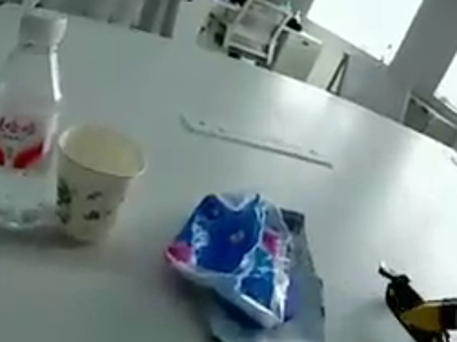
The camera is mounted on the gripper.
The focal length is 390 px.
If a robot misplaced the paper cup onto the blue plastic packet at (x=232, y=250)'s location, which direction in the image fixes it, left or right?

Left.

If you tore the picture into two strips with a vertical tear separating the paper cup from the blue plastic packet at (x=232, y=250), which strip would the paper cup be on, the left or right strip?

Left.

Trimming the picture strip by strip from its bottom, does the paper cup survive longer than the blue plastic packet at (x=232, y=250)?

Yes.

